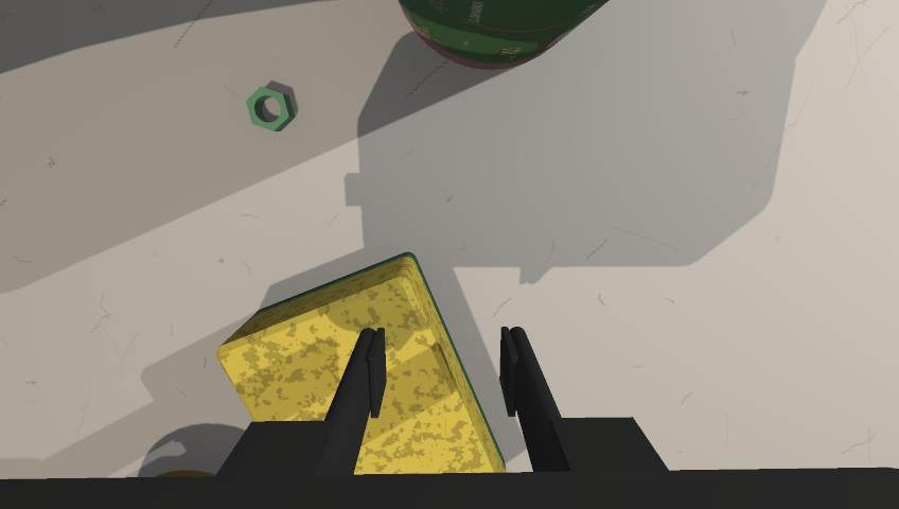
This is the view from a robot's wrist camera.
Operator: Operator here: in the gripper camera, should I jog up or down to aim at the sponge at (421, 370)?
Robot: Down.
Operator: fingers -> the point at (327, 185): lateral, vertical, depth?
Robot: Left 42 mm, then up 44 mm, then forward 47 mm.
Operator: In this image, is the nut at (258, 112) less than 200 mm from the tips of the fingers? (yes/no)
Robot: Yes.
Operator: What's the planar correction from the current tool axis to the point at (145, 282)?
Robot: Left 114 mm, then up 7 mm.
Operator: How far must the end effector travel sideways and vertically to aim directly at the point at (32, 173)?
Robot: Left 148 mm, then up 48 mm.
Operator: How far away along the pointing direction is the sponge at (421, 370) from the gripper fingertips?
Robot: Around 12 mm.
